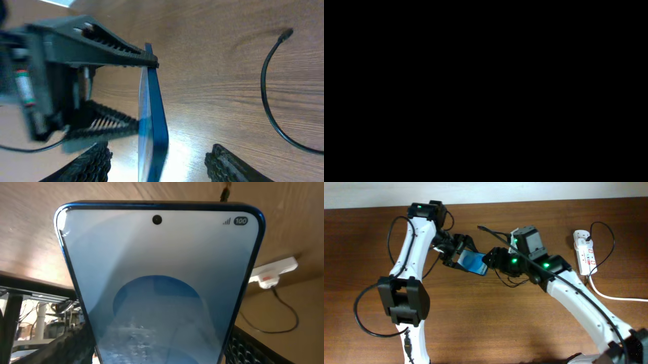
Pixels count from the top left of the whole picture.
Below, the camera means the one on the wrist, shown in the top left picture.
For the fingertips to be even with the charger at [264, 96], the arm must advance 14 centimetres.
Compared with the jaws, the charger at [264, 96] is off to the right.
